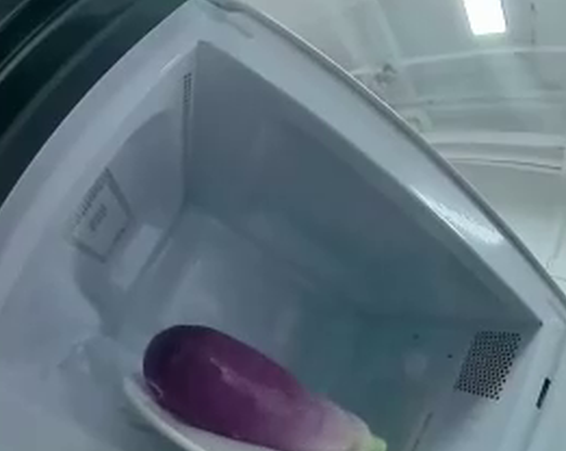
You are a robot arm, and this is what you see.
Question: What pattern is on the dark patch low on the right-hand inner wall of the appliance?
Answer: A grid of small holes

Question: How far is the spot at (181, 131) from me, looking through this camera?
Answer: The range from the camera to the spot at (181, 131) is 225 millimeters.

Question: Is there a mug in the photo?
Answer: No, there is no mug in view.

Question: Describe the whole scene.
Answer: The view looks at a tilted angle into the open, pale interior of what appears to be a microwave. A purple eggplant with a paler, greenish end rests on a white dish at the bottom of the view. A white surface with a bright light reflected in it is at the upper right, and a dark area is at the upper left.

